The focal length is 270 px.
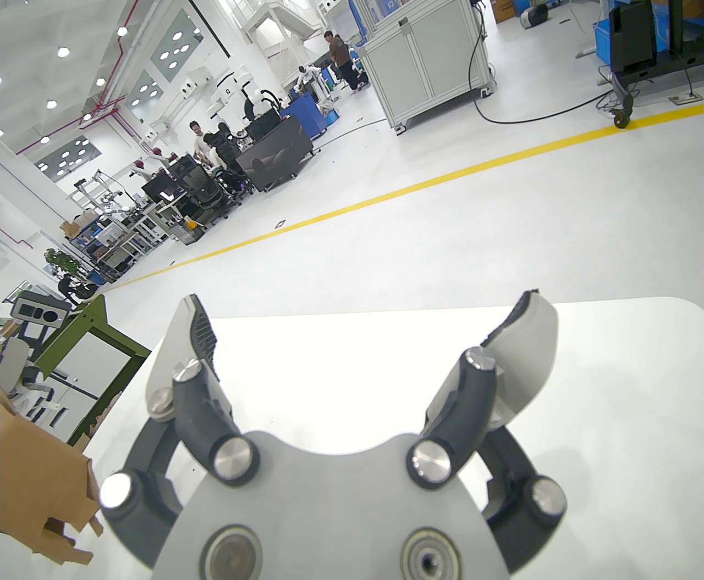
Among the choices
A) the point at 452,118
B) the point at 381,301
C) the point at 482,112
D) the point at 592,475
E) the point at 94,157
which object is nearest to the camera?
the point at 592,475

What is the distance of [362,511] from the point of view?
0.049 m

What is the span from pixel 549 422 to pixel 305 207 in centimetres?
267.0

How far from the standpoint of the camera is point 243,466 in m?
0.054

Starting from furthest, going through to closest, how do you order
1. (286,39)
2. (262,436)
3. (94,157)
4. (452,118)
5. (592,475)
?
(94,157) → (286,39) → (452,118) → (592,475) → (262,436)

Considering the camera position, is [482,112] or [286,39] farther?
[286,39]

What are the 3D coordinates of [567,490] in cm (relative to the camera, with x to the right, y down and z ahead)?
(16.2, 15.8, 17.0)

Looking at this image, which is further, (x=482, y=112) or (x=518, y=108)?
(x=482, y=112)

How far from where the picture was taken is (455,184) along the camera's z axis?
1614 mm

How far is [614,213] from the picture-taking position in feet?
3.013

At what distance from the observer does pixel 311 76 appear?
3797 mm

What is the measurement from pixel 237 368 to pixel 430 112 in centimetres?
320.0

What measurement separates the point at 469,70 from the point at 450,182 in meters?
1.421

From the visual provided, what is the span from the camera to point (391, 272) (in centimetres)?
137.0

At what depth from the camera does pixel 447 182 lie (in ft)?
5.503

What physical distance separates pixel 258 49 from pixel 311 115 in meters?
1.507

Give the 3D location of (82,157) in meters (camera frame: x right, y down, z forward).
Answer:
(-4.684, -2.099, 4.324)

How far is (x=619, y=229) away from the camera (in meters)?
0.868

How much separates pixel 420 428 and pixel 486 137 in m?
2.135

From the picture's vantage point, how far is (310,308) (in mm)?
1510

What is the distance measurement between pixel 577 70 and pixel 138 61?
676.9 cm

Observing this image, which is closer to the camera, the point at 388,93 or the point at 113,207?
the point at 388,93

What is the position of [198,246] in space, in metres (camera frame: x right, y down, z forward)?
(-2.085, -0.414, 3.679)
